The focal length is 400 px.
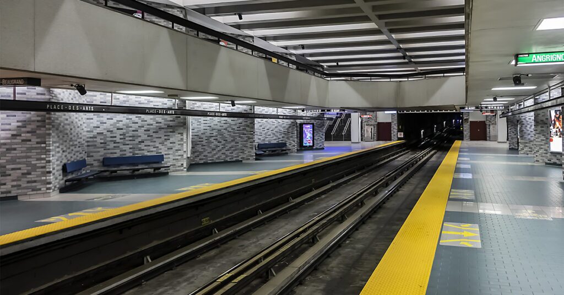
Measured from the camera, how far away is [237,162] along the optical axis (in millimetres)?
19750

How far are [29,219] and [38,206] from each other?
1.64 meters

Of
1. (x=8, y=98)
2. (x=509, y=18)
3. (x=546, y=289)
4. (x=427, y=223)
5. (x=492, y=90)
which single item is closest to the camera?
(x=546, y=289)

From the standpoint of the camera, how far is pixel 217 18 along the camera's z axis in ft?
43.5

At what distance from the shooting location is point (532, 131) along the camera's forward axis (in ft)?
71.9

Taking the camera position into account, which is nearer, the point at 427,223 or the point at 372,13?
the point at 427,223

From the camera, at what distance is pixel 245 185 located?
387 inches

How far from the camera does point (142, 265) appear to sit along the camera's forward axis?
6.27m

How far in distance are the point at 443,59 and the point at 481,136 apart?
84.6 ft

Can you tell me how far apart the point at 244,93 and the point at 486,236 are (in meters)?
8.03

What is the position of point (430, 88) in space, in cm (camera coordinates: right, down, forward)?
(688, -273, 1856)

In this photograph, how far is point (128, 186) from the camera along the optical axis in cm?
1190

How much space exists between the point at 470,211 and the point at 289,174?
17.7 feet

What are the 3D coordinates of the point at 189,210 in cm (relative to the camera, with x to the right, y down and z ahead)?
(-180, 123, 785)

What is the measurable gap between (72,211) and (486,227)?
802 centimetres

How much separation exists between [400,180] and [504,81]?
193 inches

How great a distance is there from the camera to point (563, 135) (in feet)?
40.9

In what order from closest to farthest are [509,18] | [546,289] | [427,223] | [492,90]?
[546,289] → [509,18] → [427,223] → [492,90]

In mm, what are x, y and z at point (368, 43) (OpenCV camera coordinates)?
(3530, -4224, 16359)

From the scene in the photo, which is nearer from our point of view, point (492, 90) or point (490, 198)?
point (490, 198)

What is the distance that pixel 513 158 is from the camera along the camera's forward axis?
68.5 feet

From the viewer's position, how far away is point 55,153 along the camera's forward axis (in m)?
10.7
